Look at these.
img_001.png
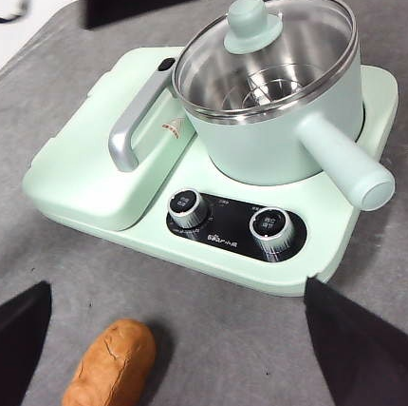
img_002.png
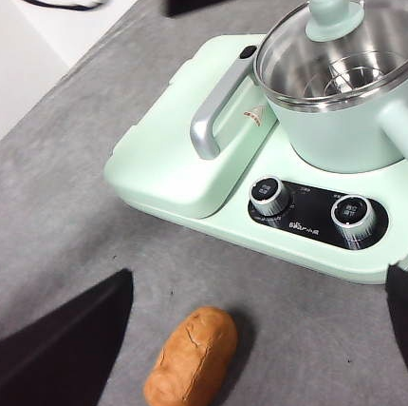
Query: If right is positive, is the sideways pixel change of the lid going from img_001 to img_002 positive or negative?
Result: positive
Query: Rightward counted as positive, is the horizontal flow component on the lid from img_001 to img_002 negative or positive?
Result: positive
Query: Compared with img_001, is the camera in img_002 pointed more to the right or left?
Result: left
